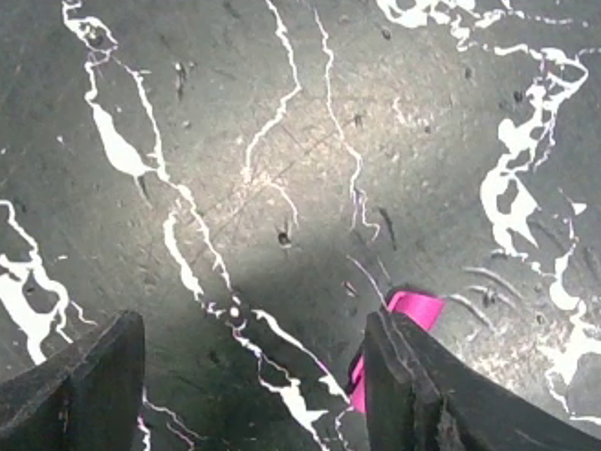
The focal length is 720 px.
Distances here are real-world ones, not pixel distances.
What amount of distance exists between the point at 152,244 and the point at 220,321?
33 millimetres

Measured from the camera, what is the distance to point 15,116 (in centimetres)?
22.9

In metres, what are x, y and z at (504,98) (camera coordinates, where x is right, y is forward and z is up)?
(0.065, 0.230, 0.040)

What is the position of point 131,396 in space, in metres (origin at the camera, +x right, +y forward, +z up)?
(-0.030, 0.127, -0.031)

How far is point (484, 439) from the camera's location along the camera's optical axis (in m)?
0.077

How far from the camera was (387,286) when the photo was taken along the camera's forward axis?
0.753 feet

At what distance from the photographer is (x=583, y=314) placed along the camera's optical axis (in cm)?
23.0

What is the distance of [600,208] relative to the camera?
0.230 meters

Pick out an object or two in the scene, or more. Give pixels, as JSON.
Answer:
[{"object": "pink cap", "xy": [418, 312]}]

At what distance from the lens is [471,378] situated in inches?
4.02

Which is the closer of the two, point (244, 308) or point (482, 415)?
point (482, 415)

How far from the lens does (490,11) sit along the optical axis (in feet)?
0.755

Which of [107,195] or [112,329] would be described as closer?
[112,329]

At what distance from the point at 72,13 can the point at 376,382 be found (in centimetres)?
16.6

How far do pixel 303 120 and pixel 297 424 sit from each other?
0.318 ft

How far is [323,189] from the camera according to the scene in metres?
0.230

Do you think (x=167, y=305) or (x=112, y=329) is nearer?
(x=112, y=329)
